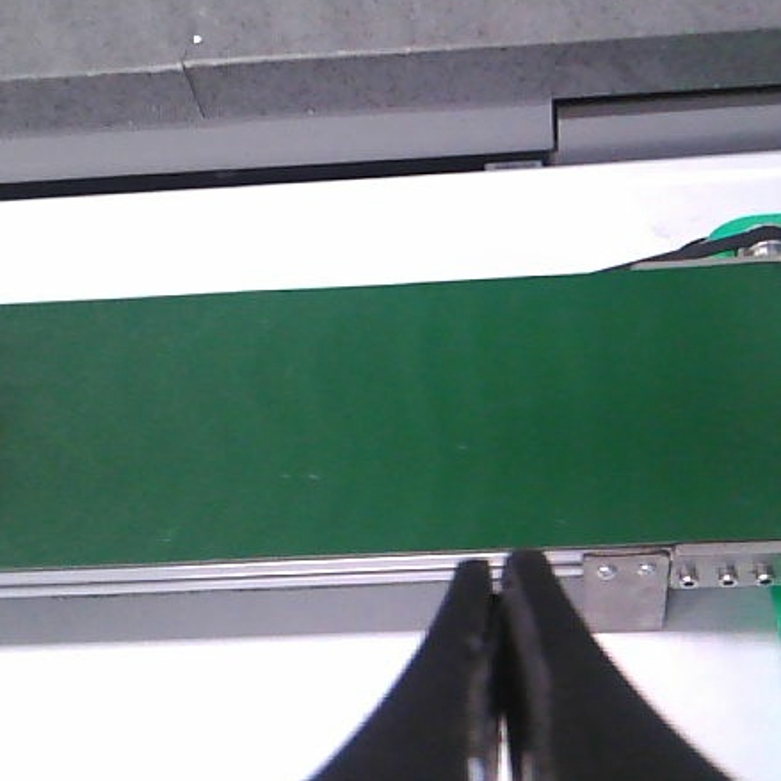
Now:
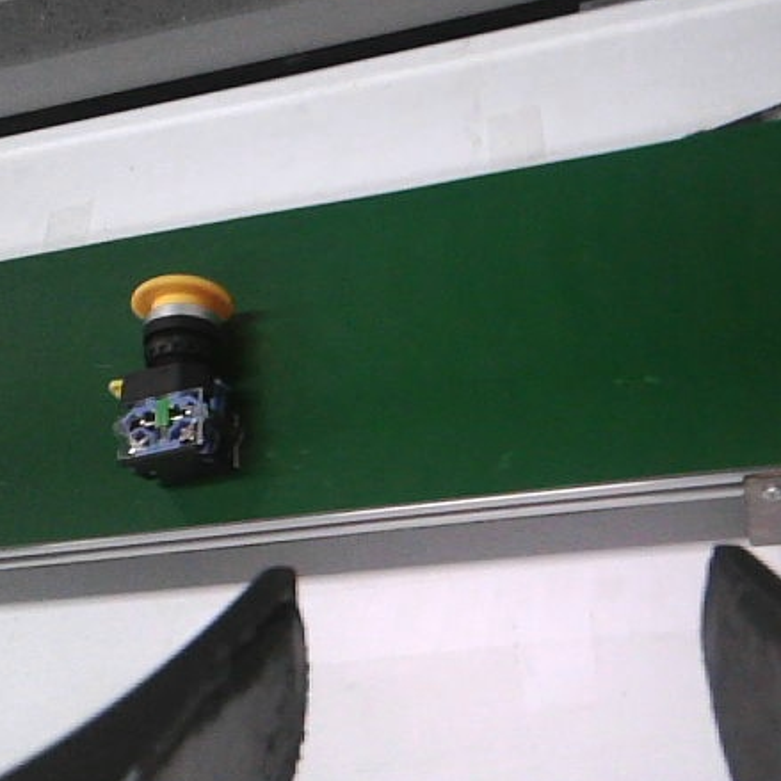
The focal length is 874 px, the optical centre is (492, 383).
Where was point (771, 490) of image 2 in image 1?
[603, 569]
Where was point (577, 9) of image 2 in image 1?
[482, 168]
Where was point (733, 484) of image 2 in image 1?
[573, 562]
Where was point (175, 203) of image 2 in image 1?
[89, 284]
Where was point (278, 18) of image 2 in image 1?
[216, 136]
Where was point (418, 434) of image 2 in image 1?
[298, 499]
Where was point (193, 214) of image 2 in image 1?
[105, 295]
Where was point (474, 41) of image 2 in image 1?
[390, 181]
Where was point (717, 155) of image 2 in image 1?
[583, 292]
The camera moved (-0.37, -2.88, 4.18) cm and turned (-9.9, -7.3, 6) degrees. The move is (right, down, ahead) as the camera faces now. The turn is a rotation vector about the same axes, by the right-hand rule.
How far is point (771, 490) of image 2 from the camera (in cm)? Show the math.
In image 1: (603, 569)
Lens distortion: small
With the camera's turn undone = (603, 569) rotated by (9.9, 7.3, -6) degrees = (726, 400)
Parallax in y = 400 − 490 = -90 px
Pixels from centre = 400 − 383 = 17 px
Depth = (focal length × move down − pixels from centre × move ahead) ÷ parallax = (874 × (-2.88) − 17 × 4.18) ÷ (-90) = (-2517.12 − 71.06) ÷ (-90) = -2588.18 ÷ (-90) = 28.8 cm
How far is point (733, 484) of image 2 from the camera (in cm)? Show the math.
In image 1: (573, 562)
Lens distortion: small
With the camera's turn undone = (573, 562) rotated by (9.9, 7.3, -6) degrees = (695, 395)
Parallax in y = 395 − 484 = -89 px
Pixels from centre = 395 − 383 = 12 px
Depth = (focal length × move down − pixels from centre × move ahead) ÷ parallax = (874 × (-2.88) − 12 × 4.18) ÷ (-89) = (-2517.12 − 50.16) ÷ (-89) = -2567.28 ÷ (-89) = 28.8 cm
